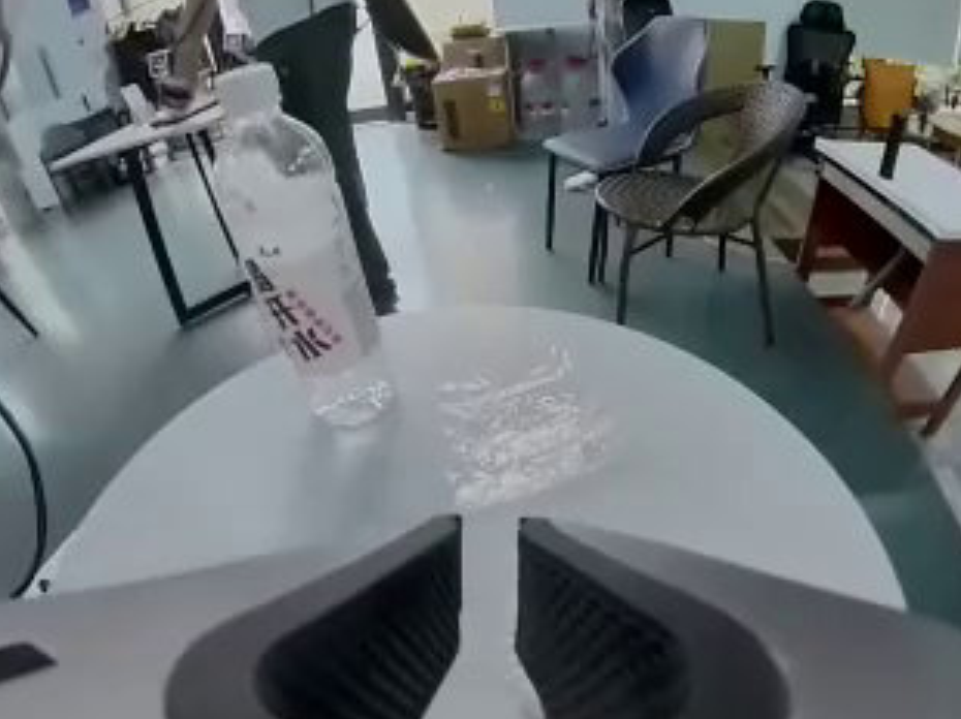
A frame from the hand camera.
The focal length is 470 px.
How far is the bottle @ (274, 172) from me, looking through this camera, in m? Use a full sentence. In this image, the depth of the bottle @ (274, 172) is roughly 0.217 m.
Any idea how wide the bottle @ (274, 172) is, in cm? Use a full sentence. Edge to edge, the bottle @ (274, 172) spans 6.1 cm.
